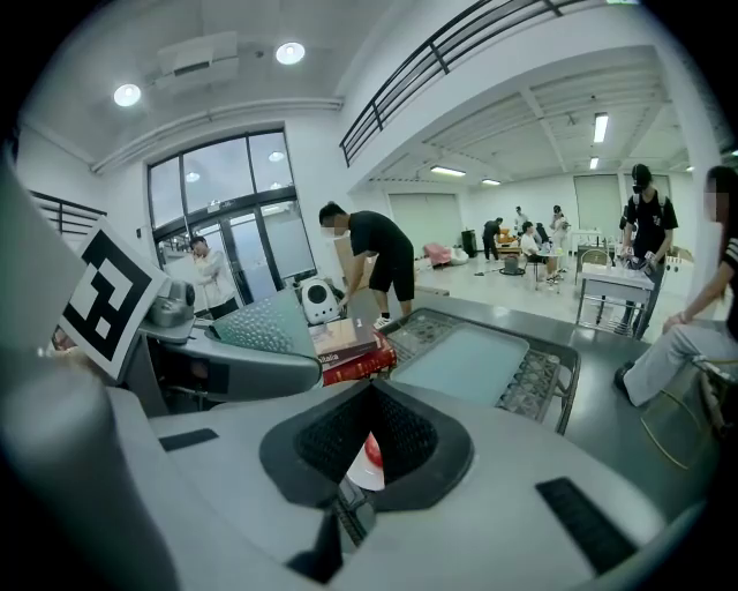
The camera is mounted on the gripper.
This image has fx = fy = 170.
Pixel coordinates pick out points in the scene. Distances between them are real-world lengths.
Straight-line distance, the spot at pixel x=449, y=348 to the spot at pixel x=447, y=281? I'd say 367 cm.
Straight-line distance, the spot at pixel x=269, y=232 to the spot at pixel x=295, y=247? I'd say 69 cm.
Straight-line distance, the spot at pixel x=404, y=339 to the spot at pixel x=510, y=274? I'd say 421 cm.
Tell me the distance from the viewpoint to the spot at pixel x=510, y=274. Close to 339 cm.
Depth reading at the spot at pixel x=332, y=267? 392 cm from the camera.
